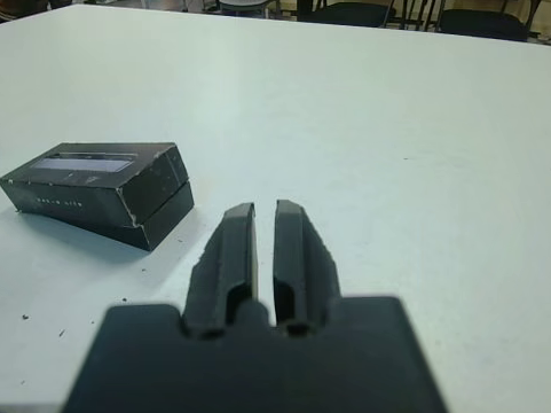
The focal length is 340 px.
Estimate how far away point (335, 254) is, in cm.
18.5
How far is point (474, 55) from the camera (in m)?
0.45
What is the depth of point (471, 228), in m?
0.20
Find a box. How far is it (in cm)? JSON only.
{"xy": [97, 194], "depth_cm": 18.0}
